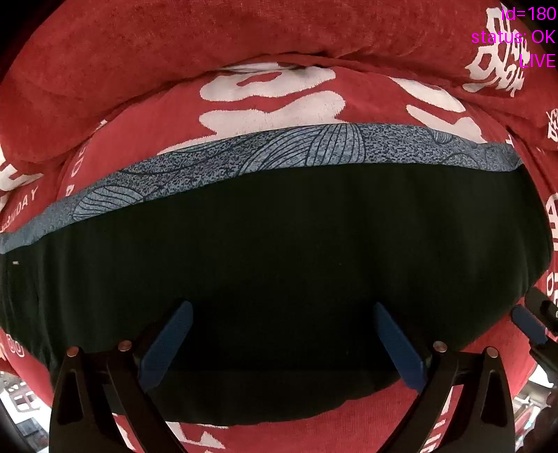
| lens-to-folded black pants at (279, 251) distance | 0.111 m |
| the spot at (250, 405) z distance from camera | 0.090 m |
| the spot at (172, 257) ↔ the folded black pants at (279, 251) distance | 0.063 m |
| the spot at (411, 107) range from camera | 0.155 m |
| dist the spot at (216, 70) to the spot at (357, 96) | 0.159 m |
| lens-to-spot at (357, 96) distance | 0.152 m |
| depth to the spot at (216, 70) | 0.183 m |
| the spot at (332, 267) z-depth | 0.108 m |
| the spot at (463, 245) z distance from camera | 0.106 m |
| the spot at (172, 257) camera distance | 0.115 m |
